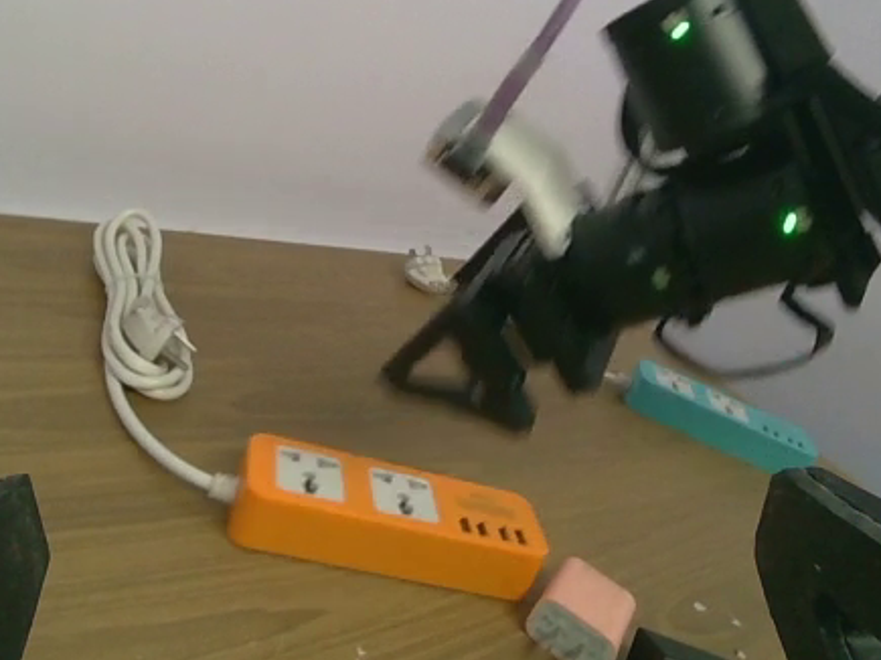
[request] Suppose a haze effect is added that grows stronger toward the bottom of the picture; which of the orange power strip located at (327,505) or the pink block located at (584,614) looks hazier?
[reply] the pink block
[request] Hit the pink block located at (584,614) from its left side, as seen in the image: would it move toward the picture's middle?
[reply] no
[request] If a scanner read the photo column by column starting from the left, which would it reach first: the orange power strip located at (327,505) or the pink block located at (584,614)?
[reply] the orange power strip
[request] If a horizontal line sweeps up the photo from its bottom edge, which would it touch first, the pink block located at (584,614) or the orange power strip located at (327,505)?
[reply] the pink block
